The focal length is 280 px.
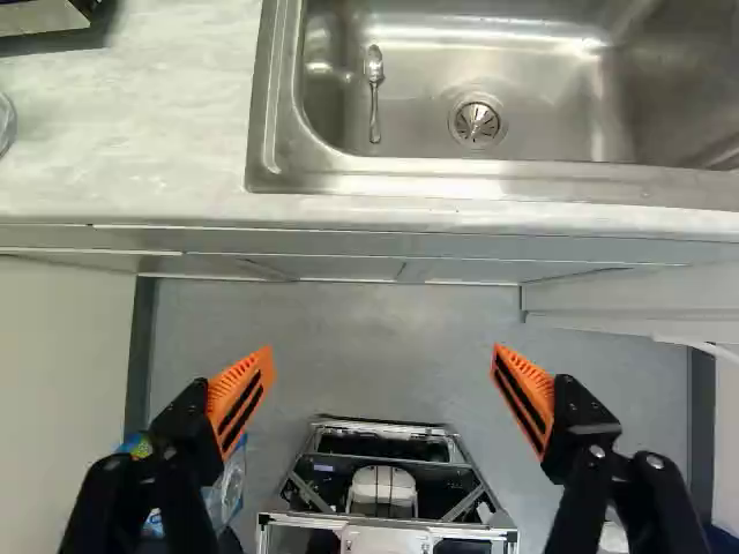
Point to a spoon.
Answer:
[374, 96]

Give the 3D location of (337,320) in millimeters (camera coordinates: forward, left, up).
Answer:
(1135, 172, -134)

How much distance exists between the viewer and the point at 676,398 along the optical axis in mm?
1108

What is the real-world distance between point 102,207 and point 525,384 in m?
0.414

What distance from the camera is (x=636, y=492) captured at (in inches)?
3.88

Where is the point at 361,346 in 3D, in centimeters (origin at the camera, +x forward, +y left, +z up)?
(112.8, 7.1, -24.1)

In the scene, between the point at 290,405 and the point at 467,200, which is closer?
the point at 467,200

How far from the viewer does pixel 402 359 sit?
1.126m

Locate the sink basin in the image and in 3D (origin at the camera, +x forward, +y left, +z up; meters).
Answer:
(531, 104), at (0.596, -0.333, 0.401)

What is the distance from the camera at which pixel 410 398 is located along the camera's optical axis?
43.86 inches

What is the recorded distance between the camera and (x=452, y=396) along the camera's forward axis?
1.118 m

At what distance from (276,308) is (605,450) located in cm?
115.2

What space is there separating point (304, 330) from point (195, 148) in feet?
2.996

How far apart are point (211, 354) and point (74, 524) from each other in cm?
121.2

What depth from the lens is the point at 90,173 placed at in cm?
28.4

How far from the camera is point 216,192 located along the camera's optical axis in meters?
0.282

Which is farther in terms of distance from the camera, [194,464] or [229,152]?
[229,152]

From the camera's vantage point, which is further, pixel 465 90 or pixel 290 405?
pixel 290 405

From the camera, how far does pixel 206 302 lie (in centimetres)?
112.9
